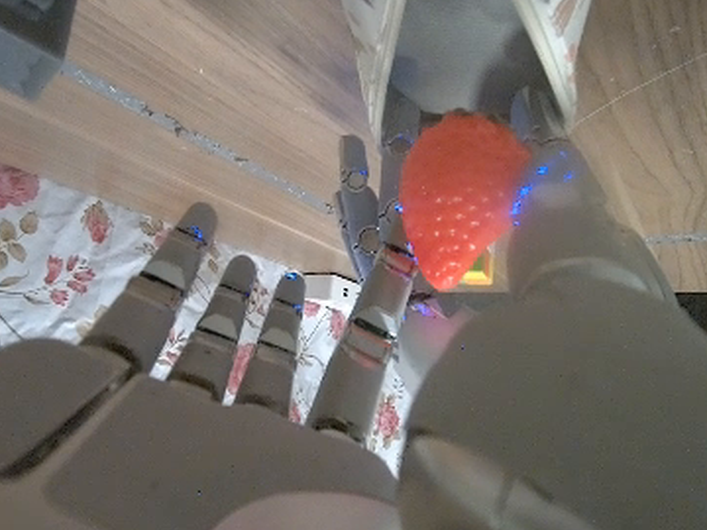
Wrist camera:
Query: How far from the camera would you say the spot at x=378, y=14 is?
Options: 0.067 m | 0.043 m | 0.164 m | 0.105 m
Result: 0.164 m
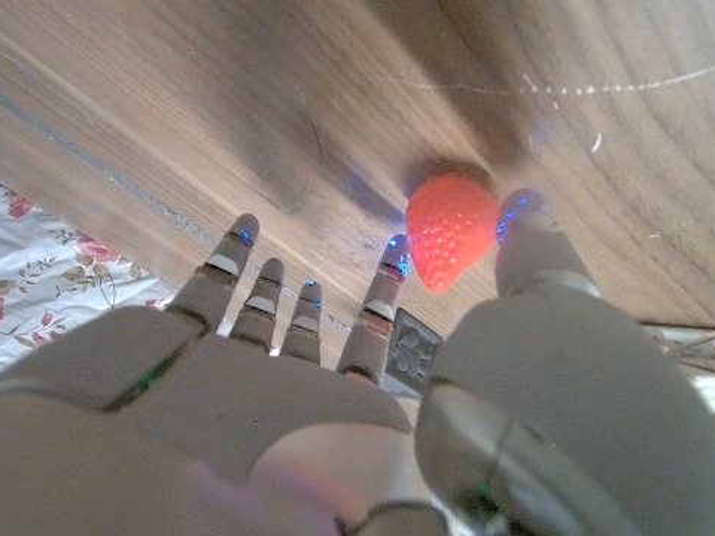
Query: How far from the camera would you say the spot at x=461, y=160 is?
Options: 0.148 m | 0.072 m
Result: 0.148 m
